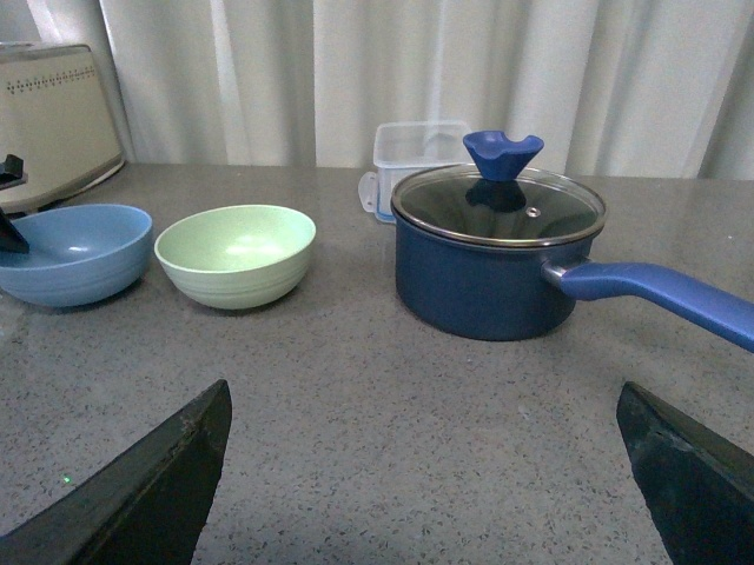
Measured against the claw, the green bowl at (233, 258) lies left.
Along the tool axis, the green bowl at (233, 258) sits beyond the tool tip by 33 centimeters.
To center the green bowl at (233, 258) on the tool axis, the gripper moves 15 centimeters to the left and 13 centimeters down.
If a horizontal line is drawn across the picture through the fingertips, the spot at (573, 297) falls above it.
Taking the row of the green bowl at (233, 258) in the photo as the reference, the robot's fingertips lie below it.
